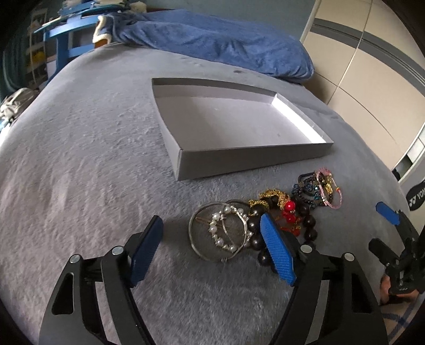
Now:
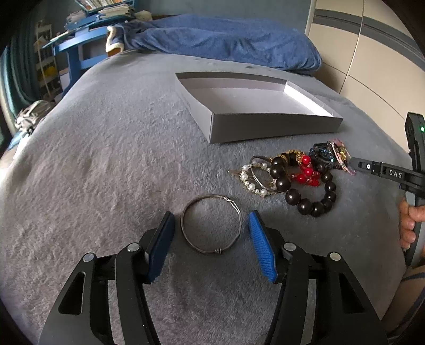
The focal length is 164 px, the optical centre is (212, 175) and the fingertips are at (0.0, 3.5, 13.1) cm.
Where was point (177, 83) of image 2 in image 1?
[151, 94]
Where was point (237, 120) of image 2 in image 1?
[210, 156]
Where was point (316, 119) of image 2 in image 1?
[305, 146]
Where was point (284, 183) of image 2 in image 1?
[258, 242]
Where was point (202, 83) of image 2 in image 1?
[182, 91]
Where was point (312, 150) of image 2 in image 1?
[296, 186]
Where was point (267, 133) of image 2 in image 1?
[247, 166]
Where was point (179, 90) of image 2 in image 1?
[153, 102]
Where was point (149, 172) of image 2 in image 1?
[107, 214]
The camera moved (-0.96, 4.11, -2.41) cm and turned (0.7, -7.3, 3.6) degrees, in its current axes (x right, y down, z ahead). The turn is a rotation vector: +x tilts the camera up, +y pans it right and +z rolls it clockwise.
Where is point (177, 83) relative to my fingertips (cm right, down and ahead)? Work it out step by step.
In image 1: (151, 94)
Lens distortion: too large to triangulate
Depth ≈ 23.4 cm
Right of the camera ≈ -5.7 cm
Down from the camera ≈ -15.0 cm
Offset = (right, down, depth) − fingertips = (-5.7, -15.0, 23.4) − (0.0, 3.5, 13.1) = (-5.7, -18.5, 10.3) cm
Would closing now pinch that exact spot? no
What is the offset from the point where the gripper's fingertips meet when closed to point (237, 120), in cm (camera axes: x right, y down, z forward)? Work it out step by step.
In image 1: (210, 156)
Lens distortion: too large to triangulate
Depth ≈ 15.8 cm
Right of the camera ≈ 2.5 cm
Down from the camera ≈ -5.6 cm
Offset = (right, down, depth) − fingertips = (2.5, -5.6, 15.8) − (0.0, 3.5, 13.1) = (2.5, -9.1, 2.7) cm
Would closing now pinch that exact spot? no
